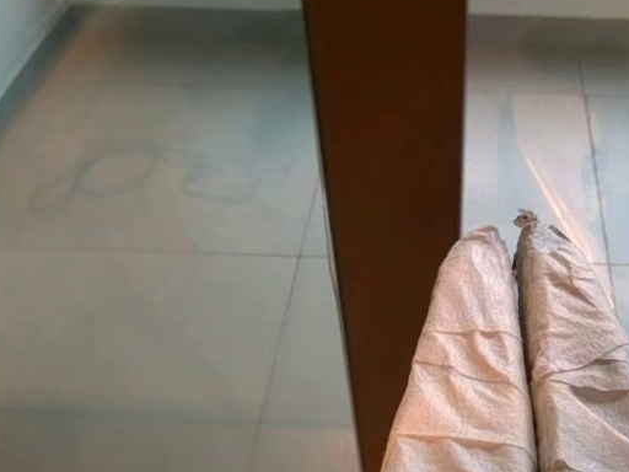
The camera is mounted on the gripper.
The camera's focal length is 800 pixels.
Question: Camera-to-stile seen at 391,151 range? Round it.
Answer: Approximately 48 centimeters.

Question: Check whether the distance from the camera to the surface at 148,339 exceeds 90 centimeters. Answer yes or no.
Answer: No.

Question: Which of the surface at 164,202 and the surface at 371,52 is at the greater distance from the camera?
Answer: The surface at 164,202.

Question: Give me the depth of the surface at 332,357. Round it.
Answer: Approximately 66 centimeters.

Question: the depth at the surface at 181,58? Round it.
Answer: Approximately 48 centimeters.

